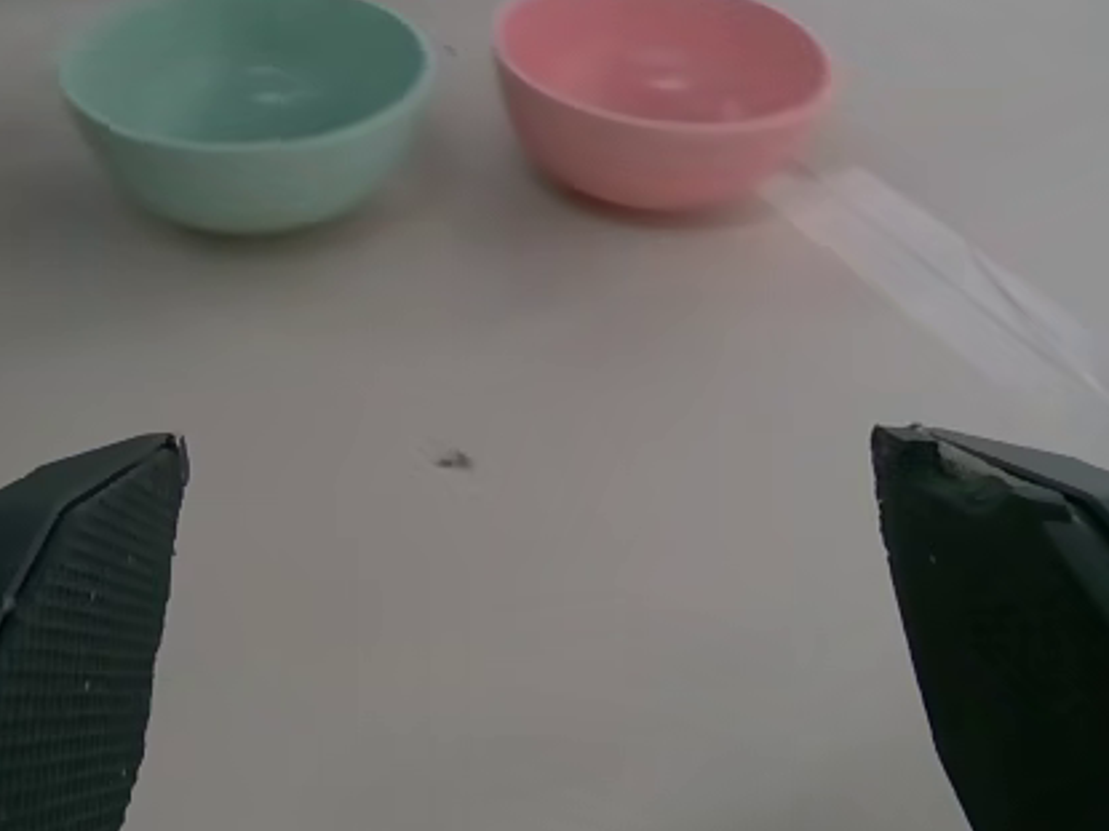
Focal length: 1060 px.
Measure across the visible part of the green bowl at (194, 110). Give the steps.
True size: about 11.2 cm
Edge pixels: (73, 110), (418, 110)
Size in pixels = 418 - 73 = 345 px
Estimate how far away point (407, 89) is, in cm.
37.8
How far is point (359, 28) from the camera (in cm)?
40.1
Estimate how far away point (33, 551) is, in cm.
7.1
